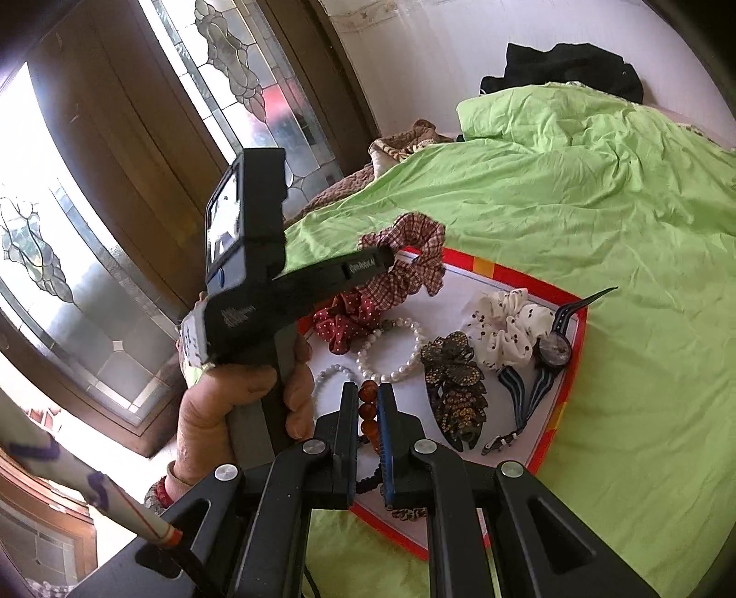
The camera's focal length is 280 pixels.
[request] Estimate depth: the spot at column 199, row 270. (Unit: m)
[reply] 0.800m
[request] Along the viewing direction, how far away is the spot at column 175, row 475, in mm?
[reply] 146mm
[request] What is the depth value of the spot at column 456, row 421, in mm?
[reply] 186mm
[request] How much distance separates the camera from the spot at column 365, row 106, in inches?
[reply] 34.7in
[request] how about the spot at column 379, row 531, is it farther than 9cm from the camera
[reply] yes
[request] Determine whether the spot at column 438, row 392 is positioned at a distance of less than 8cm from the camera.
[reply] no
